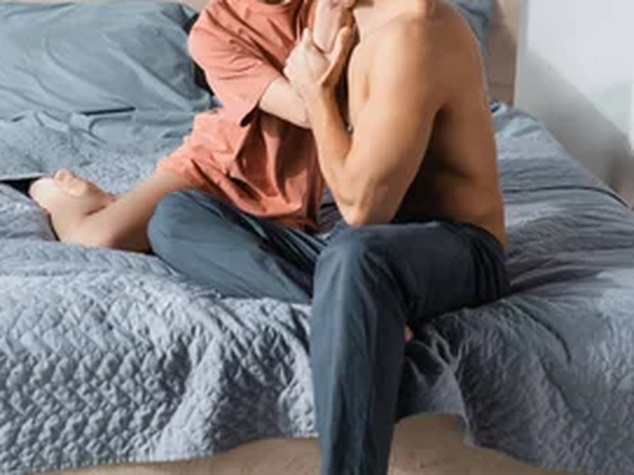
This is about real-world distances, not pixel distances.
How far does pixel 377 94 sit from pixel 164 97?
1.49 meters

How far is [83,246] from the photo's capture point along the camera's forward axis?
307cm

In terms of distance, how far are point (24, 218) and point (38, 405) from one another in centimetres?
70

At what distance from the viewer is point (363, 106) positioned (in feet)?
8.84

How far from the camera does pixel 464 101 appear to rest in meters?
2.72

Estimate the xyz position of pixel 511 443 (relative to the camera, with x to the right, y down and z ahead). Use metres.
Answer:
(0.29, 0.31, 2.67)

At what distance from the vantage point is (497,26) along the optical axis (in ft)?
14.6

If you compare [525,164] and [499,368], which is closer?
[499,368]

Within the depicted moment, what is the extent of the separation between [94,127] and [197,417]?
1471 millimetres

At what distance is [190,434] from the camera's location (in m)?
2.60

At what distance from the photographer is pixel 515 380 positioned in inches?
105

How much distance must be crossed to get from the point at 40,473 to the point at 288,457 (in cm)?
37

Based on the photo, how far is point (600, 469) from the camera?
272 centimetres

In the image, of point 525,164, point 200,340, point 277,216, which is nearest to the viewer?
point 200,340

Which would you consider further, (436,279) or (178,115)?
(178,115)

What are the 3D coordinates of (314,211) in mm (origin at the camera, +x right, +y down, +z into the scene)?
(-4, -46, 3205)

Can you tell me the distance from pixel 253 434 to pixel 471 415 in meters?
0.32

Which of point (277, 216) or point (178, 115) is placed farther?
point (178, 115)

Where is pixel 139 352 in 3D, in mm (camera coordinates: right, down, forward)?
(-261, 168, 2622)

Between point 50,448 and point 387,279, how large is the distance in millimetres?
553

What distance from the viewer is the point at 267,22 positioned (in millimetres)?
3210

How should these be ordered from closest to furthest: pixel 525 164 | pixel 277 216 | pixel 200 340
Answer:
pixel 200 340, pixel 277 216, pixel 525 164

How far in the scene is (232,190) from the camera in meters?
3.20
